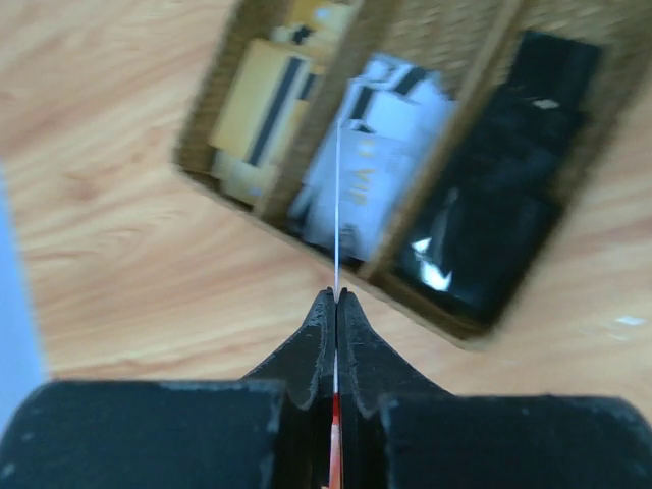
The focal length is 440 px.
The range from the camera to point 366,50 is 308 mm.
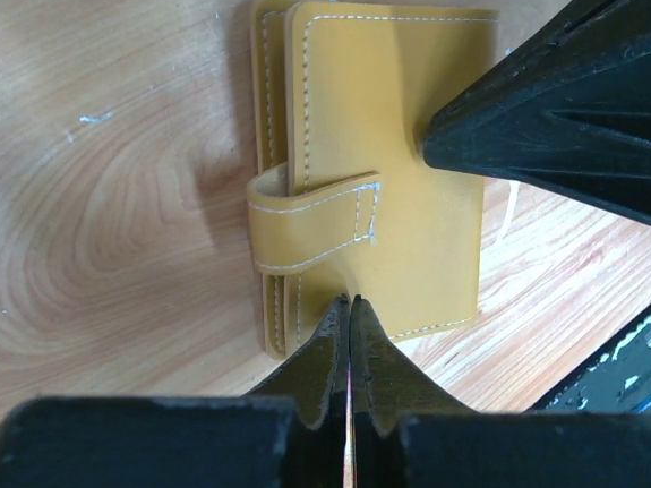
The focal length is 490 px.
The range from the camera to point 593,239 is 218 mm.
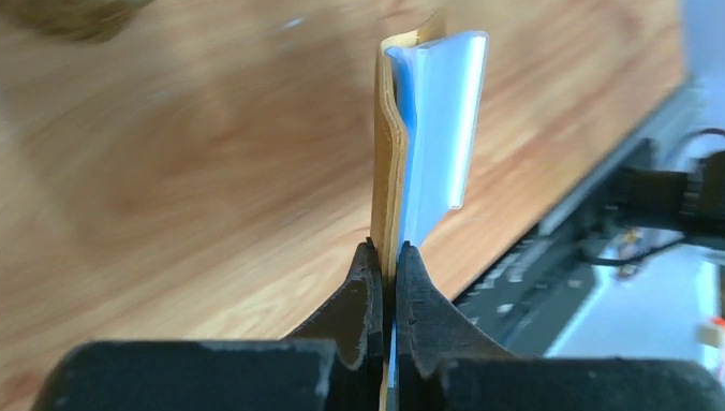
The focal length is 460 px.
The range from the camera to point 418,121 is 135 mm.
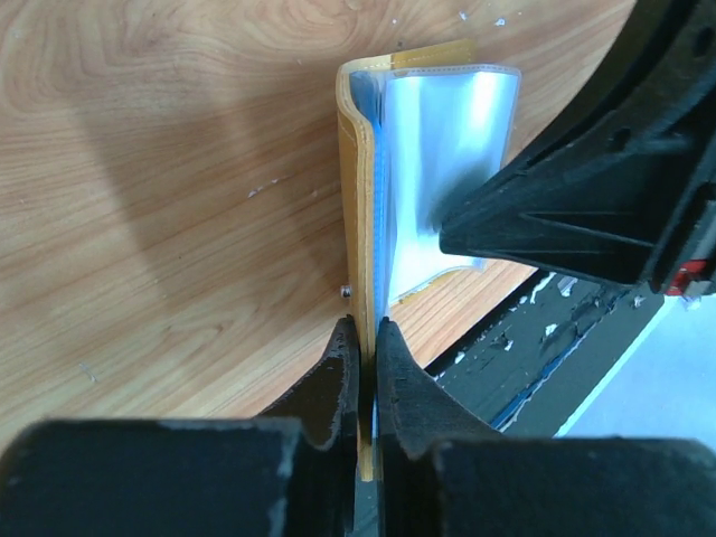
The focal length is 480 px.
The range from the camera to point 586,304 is 330 mm.
